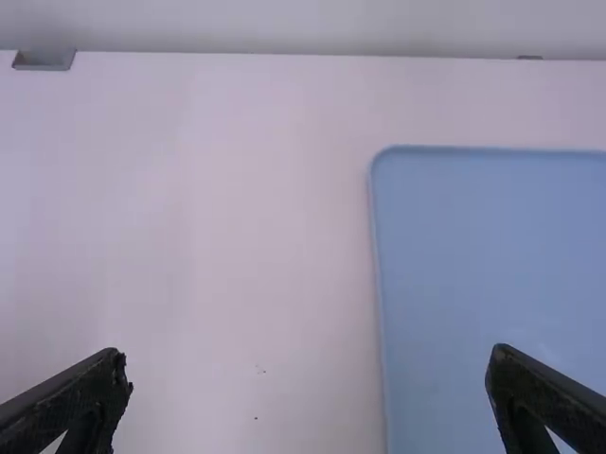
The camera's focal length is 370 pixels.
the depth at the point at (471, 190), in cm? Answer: 35.3 centimeters
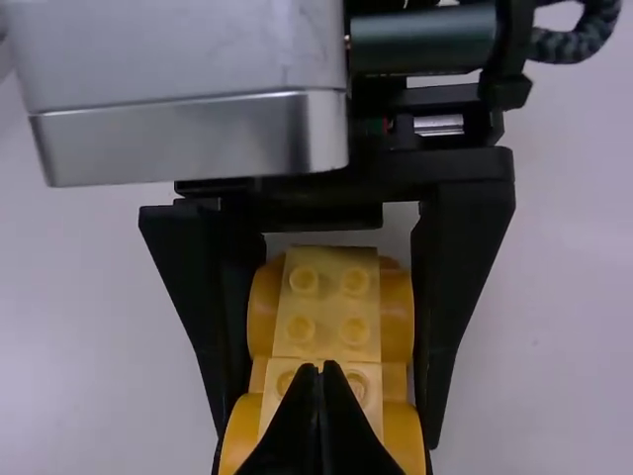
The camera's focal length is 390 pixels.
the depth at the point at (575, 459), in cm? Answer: 12.4 centimeters
